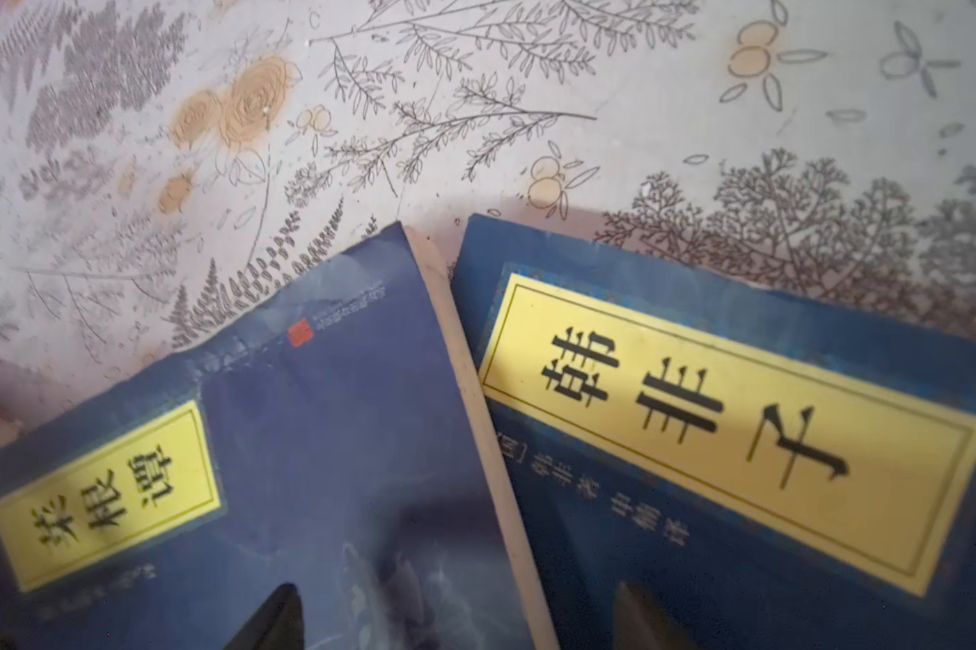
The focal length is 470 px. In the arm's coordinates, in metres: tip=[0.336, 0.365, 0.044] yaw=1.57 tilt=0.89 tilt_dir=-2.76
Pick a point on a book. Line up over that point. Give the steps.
Book: pixel (292, 455)
Going straight down, the gripper lands at: (468, 607)
Error right in the image ≈ -0.048 m
Error up in the image ≈ 0.032 m
Image right, in the arm's axes = (cos(yaw), sin(yaw)) = (cos(1.57), sin(1.57)) = (0.001, 1.000)
Image up, in the arm's axes = (-sin(yaw), cos(yaw)) = (-1.000, 0.001)
Move = error right × image right + error up × image up = -0.048 × (0.001, 1.000) + 0.032 × (-1.000, 0.001) = (-0.032, -0.048) m
Target = tip + move = (0.336, 0.365) + (-0.032, -0.048) = (0.304, 0.317) m
Distance to move = √((-0.032)² + (-0.048)²) = 0.058 m
Lined up before the move (within 0.02 m)? 0.058 ≥ 0.02, so no
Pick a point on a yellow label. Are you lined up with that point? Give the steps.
Yellow label: pixel (835, 458)
Going straight down, the gripper lands at: (468, 607)
Error right in the image ≈ 0.071 m
Error up in the image ≈ 0.026 m
Image right, in the arm's axes = (cos(yaw), sin(yaw)) = (cos(1.57), sin(1.57)) = (0.001, 1.000)
Image up, in the arm's axes = (-sin(yaw), cos(yaw)) = (-1.000, 0.001)
Move = error right × image right + error up × image up = 0.071 × (0.001, 1.000) + 0.026 × (-1.000, 0.001) = (-0.026, 0.071) m
Target = tip + move = (0.336, 0.365) + (-0.026, 0.071) = (0.310, 0.436) m
Distance to move = √((-0.026)² + 0.071²) = 0.076 m
Lined up (within 0.02 m)? 0.076 ≥ 0.02, so no
